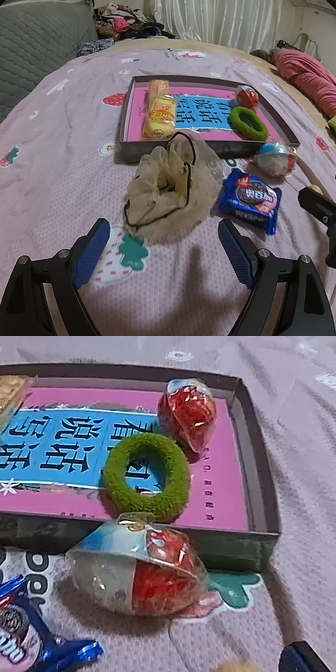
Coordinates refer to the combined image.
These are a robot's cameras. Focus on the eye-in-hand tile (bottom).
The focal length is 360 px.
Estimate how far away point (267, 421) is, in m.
0.337
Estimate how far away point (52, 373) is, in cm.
36.3
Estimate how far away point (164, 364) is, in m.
0.402
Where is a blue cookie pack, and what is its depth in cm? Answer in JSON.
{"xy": [9, 642], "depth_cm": 16.1}
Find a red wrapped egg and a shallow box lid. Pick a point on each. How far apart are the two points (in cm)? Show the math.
Red wrapped egg: at (190, 412), depth ≈ 26.8 cm
Shallow box lid: at (260, 461), depth ≈ 26.3 cm
Difference across the image ≈ 6.7 cm
Depth difference = 26.8 − 26.3 = 0.5 cm
Total distance = √(difference across the image² + depth difference²) = √(6.7² + 0.5²) = 6.7 cm
